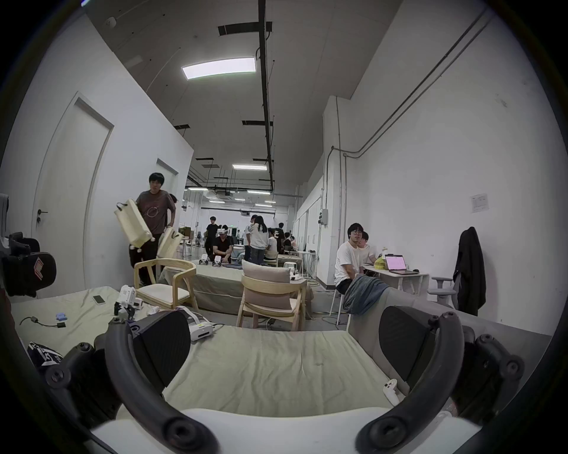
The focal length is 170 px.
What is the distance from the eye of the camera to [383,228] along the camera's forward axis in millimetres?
2548

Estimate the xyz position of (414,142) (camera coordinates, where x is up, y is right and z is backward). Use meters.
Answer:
(1.210, 1.858, -1.717)

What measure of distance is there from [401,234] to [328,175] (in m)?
2.566

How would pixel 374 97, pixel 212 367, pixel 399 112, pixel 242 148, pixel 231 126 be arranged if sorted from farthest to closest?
pixel 242 148 > pixel 231 126 > pixel 374 97 > pixel 399 112 > pixel 212 367

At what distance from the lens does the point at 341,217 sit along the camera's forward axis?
3.611 metres

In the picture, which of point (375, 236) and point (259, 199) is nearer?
point (375, 236)

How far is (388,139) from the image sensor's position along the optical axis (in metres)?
2.365

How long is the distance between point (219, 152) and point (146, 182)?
6364mm

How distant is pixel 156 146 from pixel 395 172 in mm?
4128

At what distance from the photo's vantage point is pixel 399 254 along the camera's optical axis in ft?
6.769

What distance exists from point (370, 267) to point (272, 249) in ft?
10.145

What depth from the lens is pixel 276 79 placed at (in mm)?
3424

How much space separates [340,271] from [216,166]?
9.536 meters

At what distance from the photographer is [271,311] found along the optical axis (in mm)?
1277

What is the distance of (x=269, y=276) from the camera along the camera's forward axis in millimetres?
1220

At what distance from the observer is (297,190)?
8.635m

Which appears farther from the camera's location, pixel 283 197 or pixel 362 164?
pixel 283 197

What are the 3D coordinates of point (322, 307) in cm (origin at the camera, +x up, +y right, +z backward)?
(-127.7, 61.2, -243.9)

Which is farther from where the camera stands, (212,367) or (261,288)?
(261,288)

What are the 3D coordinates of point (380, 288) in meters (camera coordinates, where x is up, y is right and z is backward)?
(-0.284, 0.451, -0.675)

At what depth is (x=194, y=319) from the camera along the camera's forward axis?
710 millimetres

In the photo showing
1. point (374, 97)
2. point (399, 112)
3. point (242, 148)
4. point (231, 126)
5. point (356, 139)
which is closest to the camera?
point (399, 112)

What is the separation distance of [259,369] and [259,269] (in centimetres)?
77.0
